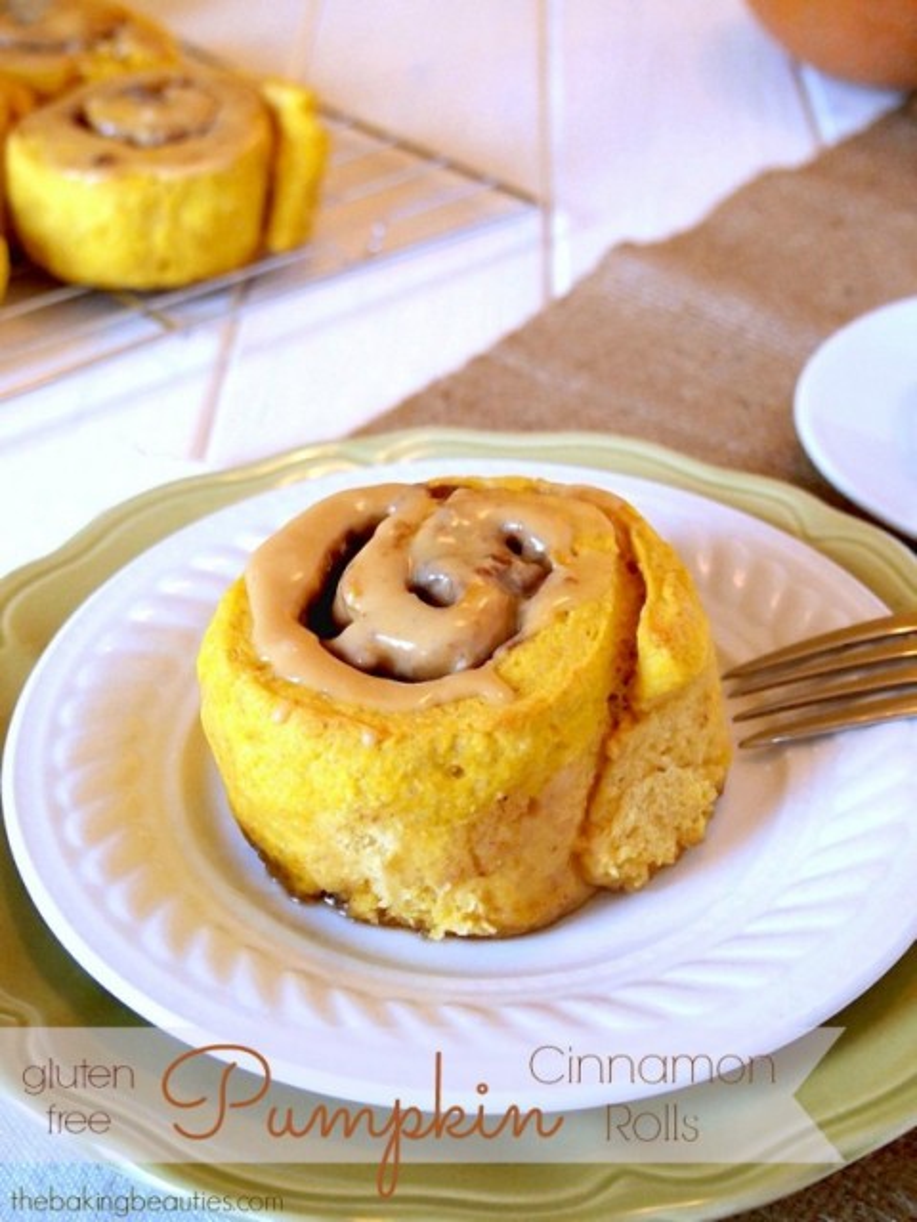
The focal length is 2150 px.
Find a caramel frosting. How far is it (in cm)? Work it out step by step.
Location: (421, 589)
Edges: (253, 627), (612, 543)
Apparent size = sqrt((612 - 253)^2 + (627 - 543)^2) = 369 px
Actual size ≈ 6.0 cm
Depth = focal length * actual size / apparent size = 2150 * 6.0 / 369 = 35.0 cm
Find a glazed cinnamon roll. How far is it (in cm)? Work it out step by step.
Location: (467, 703)
Edges: (203, 695), (723, 715)
Apparent size = sqrt((723 - 203)^2 + (715 - 695)^2) = 520 px
Actual size ≈ 8.2 cm
Depth = focal length * actual size / apparent size = 2150 * 8.2 / 520 = 33.9 cm
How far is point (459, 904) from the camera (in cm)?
33.5
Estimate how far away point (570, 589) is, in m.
0.347
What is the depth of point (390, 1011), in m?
0.315
